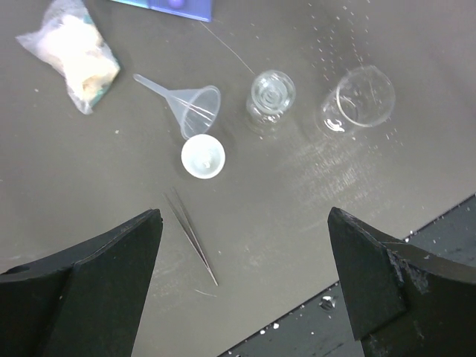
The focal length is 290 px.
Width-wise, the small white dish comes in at 45 mm.
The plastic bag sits 306 mm from the camera.
